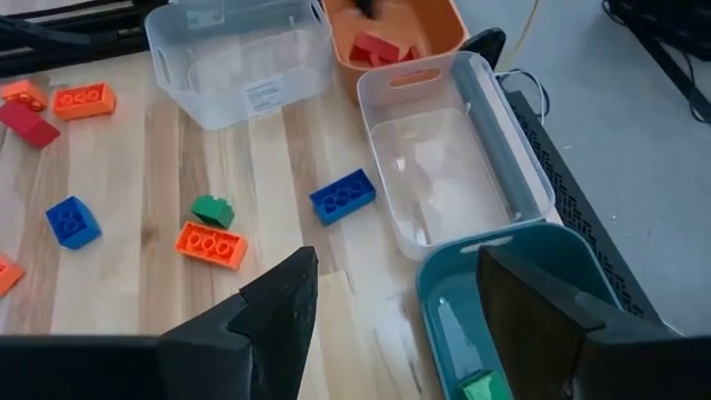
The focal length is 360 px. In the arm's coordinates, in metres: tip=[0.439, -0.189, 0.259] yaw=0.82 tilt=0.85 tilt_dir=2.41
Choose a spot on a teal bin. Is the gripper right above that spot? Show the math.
Teal bin: at (547, 245)
Going straight down, the gripper lands at: (378, 352)
Error right in the picture ≈ 0.151 m
Error up in the picture ≈ 0.082 m
Picture right, in the arm's axes = (cos(yaw), sin(yaw)) = (cos(0.82), sin(0.82)) = (0.682, 0.731)
Picture up, in the arm's axes = (-sin(yaw), cos(yaw)) = (-0.731, 0.682)
Move = error right × picture right + error up × picture up = 0.151 × (0.682, 0.731) + 0.082 × (-0.731, 0.682) = (0.043, 0.166) m
Goal = tip + move = (0.439, -0.189) + (0.043, 0.166) = (0.482, -0.023) m
Length of the move = √(0.043² + 0.166²) = 0.171 m
Lined up (within 0.02 m)? 0.171 ≥ 0.02, so no
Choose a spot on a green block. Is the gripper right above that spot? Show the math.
Green block: at (211, 209)
Going straight down, the gripper lands at: (378, 352)
Error right in the picture ≈ -0.171 m
Error up in the picture ≈ 0.135 m
Picture right, in the arm's axes = (cos(yaw), sin(yaw)) = (cos(0.82), sin(0.82)) = (0.682, 0.731)
Picture up, in the arm's axes = (-sin(yaw), cos(yaw)) = (-0.731, 0.682)
Move = error right × picture right + error up × picture up = -0.171 × (0.682, 0.731) + 0.135 × (-0.731, 0.682) = (-0.215, -0.033) m
Goal = tip + move = (0.439, -0.189) + (-0.215, -0.033) = (0.224, -0.222) m
Length of the move = √((-0.215)² + (-0.033)²) = 0.218 m
Lined up (within 0.02 m)? 0.218 ≥ 0.02, so no
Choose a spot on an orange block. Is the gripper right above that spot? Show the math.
Orange block: at (213, 245)
Going straight down, the gripper lands at: (378, 352)
Error right in the picture ≈ -0.166 m
Error up in the picture ≈ 0.101 m
Picture right, in the arm's axes = (cos(yaw), sin(yaw)) = (cos(0.82), sin(0.82)) = (0.682, 0.731)
Picture up, in the arm's axes = (-sin(yaw), cos(yaw)) = (-0.731, 0.682)
Move = error right × picture right + error up × picture up = -0.166 × (0.682, 0.731) + 0.101 × (-0.731, 0.682) = (-0.187, -0.052) m
Goal = tip + move = (0.439, -0.189) + (-0.187, -0.052) = (0.252, -0.241) m
Length of the move = √((-0.187)² + (-0.052)²) = 0.194 m
Lined up (within 0.02 m)? 0.194 ≥ 0.02, so no
